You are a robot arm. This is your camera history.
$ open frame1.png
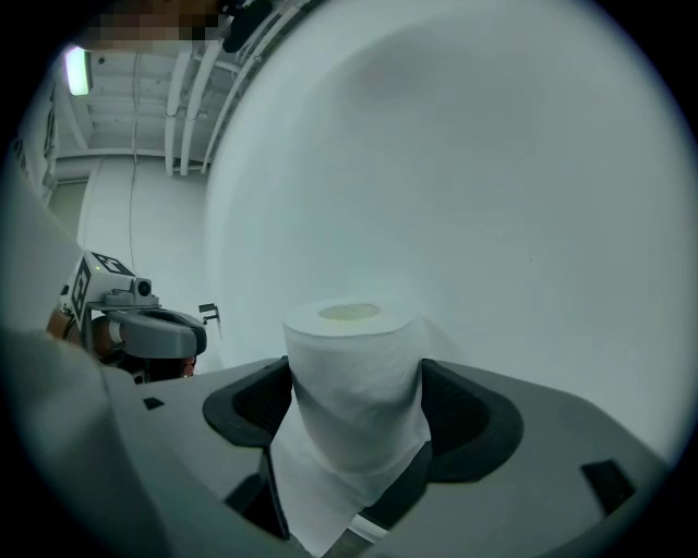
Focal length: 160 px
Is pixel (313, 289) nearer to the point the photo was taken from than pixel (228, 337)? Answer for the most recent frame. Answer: Yes.
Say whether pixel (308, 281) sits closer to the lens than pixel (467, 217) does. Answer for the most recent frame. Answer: No.
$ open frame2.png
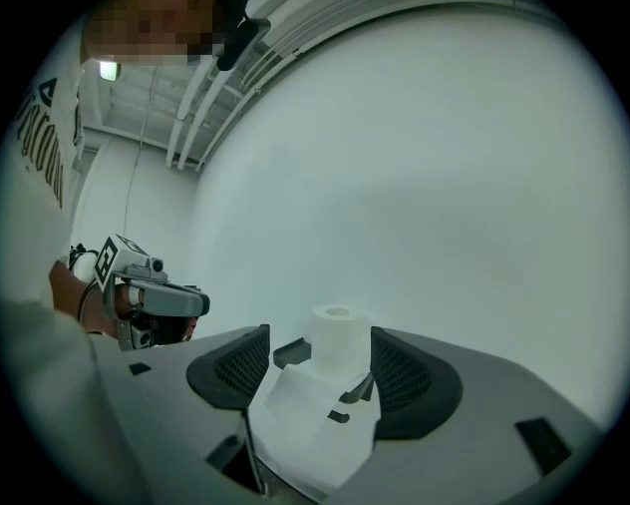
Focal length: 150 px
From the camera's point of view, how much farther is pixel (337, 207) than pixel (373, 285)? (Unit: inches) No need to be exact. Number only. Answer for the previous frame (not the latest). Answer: 1
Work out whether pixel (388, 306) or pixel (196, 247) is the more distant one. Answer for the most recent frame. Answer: pixel (196, 247)
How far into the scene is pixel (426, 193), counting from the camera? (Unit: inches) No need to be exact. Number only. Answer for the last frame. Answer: 8
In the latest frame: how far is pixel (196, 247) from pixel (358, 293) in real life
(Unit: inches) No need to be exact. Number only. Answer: 55
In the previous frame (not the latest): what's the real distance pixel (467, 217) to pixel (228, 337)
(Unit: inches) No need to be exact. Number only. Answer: 38
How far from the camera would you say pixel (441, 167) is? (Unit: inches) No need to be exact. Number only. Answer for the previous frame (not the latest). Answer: 4
